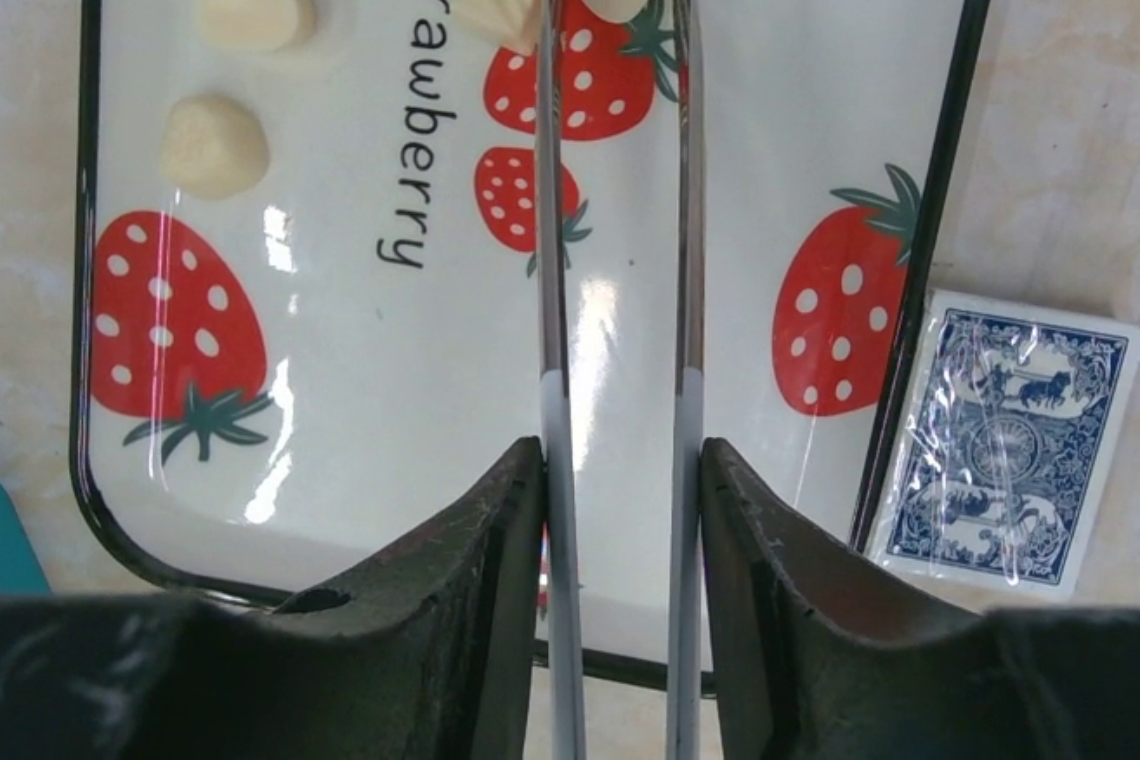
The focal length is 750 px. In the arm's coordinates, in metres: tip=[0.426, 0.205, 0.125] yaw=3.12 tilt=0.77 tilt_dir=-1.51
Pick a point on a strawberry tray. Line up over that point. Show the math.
Strawberry tray: pixel (306, 330)
Spot straight below the gripper: (654, 379)
Gap right in the image ≈ -0.118 m
Gap up in the image ≈ 0.014 m
Image right, in the arm's axes = (cos(yaw), sin(yaw)) = (cos(3.12), sin(3.12)) = (-1.000, 0.022)
Image up, in the arm's axes = (-sin(yaw), cos(yaw)) = (-0.022, -1.000)
Move = gap right * image right + gap up * image up = -0.118 * (-1.000, 0.022) + 0.014 * (-0.022, -1.000) = (0.118, -0.017) m
New position = tip + move = (0.426, 0.205) + (0.118, -0.017) = (0.544, 0.188) m
Distance to move = sqrt(0.118^2 + (-0.017)^2) = 0.119 m
Lined up before moving (within 0.02 m)? 0.119 >= 0.02, so no
